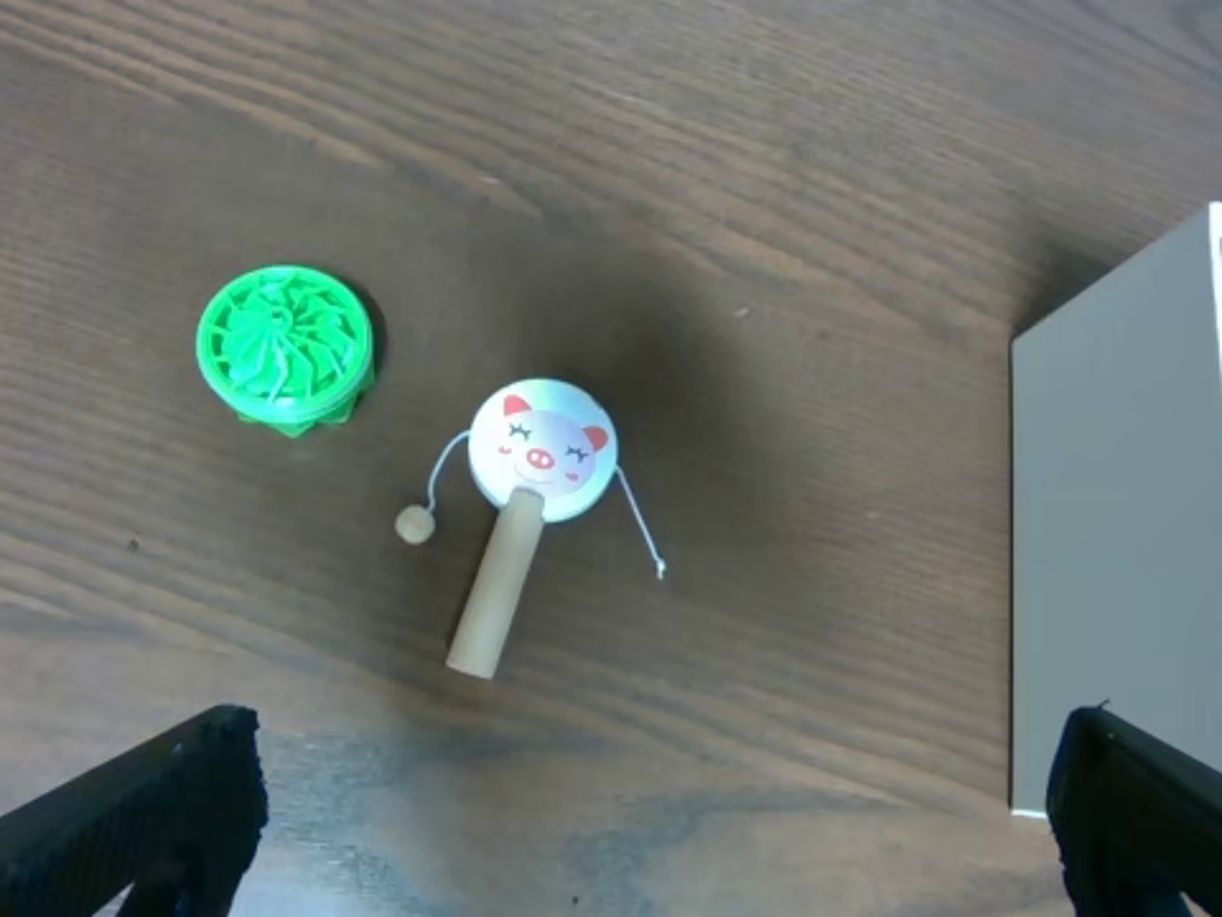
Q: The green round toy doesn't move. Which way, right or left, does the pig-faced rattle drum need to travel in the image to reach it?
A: Left.
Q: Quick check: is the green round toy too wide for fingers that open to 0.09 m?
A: No.
